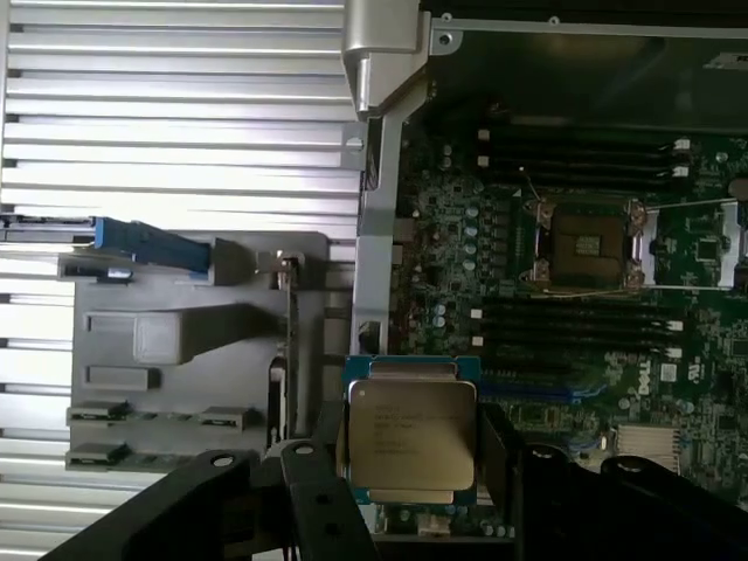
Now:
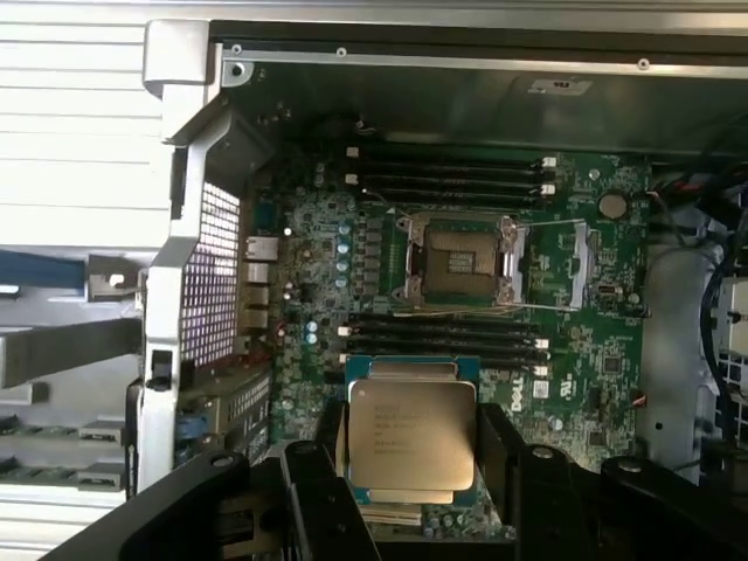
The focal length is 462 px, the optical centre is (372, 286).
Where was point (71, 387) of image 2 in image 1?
[185, 373]
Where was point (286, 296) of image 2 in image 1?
[415, 279]
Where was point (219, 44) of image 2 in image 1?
[427, 13]
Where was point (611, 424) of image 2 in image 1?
[741, 408]
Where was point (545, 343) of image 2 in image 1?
[679, 324]
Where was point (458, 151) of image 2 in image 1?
[584, 134]
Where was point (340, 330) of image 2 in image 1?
[473, 312]
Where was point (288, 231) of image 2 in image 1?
[416, 214]
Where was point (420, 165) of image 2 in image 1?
[547, 148]
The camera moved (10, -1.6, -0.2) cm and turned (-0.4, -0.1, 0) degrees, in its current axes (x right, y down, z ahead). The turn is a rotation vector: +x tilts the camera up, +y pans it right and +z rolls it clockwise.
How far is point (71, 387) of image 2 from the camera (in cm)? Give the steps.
Match in image 1: (185, 373)
Lens distortion: small
Corrected for the turn = (185, 373) rotated by (0.4, 0.1, 0) degrees = (186, 370)
Parallax in x = 186 - 71 = 115 px
Pixels from centre = 186 - 372 = -186 px
Depth = (focal length * move right - pixels from centre * move ahead) / parallax = (462 * 10 - (-186) * (-0.2)) / 115 = (4620 - 37.2) / 115 = 4582.8 / 115 = 39.9 cm
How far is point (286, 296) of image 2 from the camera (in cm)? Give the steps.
Match in image 1: (415, 279)
Lens distortion: small
Corrected for the turn = (415, 279) rotated by (0.4, 0.1, 0) degrees = (416, 276)
Parallax in x = 416 - 286 = 130 px
Pixels from centre = 416 - 372 = 44 px
Depth = (focal length * move right - pixels from centre * move ahead) / parallax = (462 * 10 - 44 * (-0.2)) / 130 = (4620 - (-8.8)) / 130 = 4628.8 / 130 = 35.6 cm
